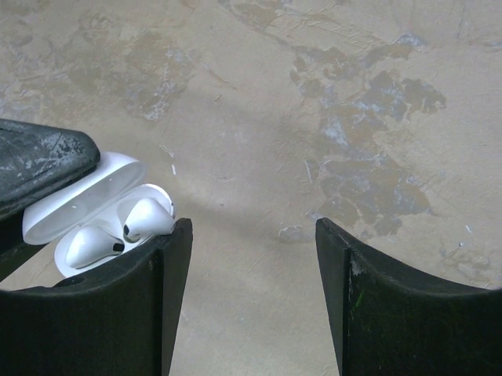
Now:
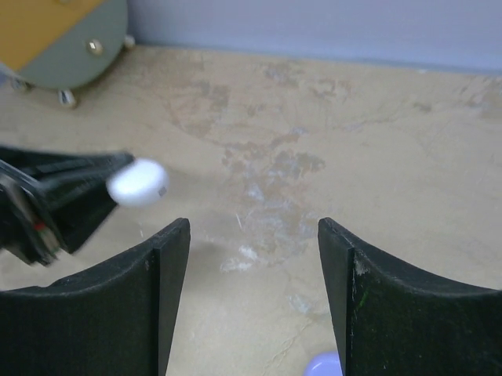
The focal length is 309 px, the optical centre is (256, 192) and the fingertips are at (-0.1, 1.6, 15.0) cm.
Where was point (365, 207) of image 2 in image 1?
[495, 180]
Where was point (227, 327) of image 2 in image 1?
[282, 312]
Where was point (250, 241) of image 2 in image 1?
[322, 204]
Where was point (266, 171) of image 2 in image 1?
[355, 102]
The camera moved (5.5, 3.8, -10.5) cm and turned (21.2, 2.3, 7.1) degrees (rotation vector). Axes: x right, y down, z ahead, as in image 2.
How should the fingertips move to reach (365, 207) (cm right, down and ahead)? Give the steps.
In image 1: (495, 180)
Lens distortion: small
With the camera's turn undone = (495, 180) rotated by (-21.2, -2.3, -7.1) degrees = (488, 266)
Parallax in x = 488 - 365 = 123 px
Pixels from centre = 488 - 256 = 232 px
Depth = (focal length * move right - pixels from centre * move ahead) / parallax = (309 * 5.5 - 232 * (-10.5)) / 123 = (1699.5 - (-2436)) / 123 = 4135.5 / 123 = 33.6 cm
Right of the camera = (x - centre x) * depth / focal length = (365 - 256) * 33.6 / 309 = 11.9 cm
Down from the camera = (y - centre y) * depth / focal length = (207 - 192) * 33.6 / 309 = 1.6 cm
From the fingertips = (right, down, depth) - fingertips = (11.9, 1.6, 33.6) - (-0.1, 1.6, 15.0) = (12.0, 0.0, 18.6) cm
If I closed now, would that point be between the fingertips? no
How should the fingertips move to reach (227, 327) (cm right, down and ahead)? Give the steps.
In image 1: (282, 312)
Lens distortion: small
With the camera's turn undone = (282, 312) rotated by (-21.2, -2.3, -7.1) degrees = (301, 468)
Parallax in y = 468 - 327 = 141 px
Pixels from centre = 468 - 192 = 276 px
Depth = (focal length * move down - pixels from centre * move ahead) / parallax = (309 * 3.8 - 276 * (-10.5)) / 141 = (1174.2 - (-2898)) / 141 = 4072.2 / 141 = 28.9 cm
Right of the camera = (x - centre x) * depth / focal length = (227 - 256) * 28.9 / 309 = -2.7 cm
Down from the camera = (y - centre y) * depth / focal length = (327 - 192) * 28.9 / 309 = 12.6 cm
From the fingertips = (right, down, depth) - fingertips = (-2.7, 12.6, 28.9) - (-0.1, 1.6, 15.0) = (-2.6, 11.0, 13.9) cm
If I closed now, would that point be between the fingertips? no
